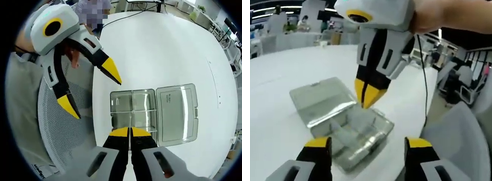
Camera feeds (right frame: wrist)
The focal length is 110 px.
Input: What depth does the camera see point [436, 146] at? (Unit: millimetres) Number only.
Output: 231
Input: What's the distance to point [321, 66] from the camera position? (Unit: millimetres) Number only.
Output: 570
Input: In this photo, does point [283, 72] lie less than 170 mm from the point the shot was taken from?
Output: No.
Input: Let me know the depth of point [326, 130]. (Unit: millimetres) Number only.
Output: 225
Input: If I'm looking through this camera, how far away is point [296, 124]? (Unit: millimetres) Number only.
Output: 225
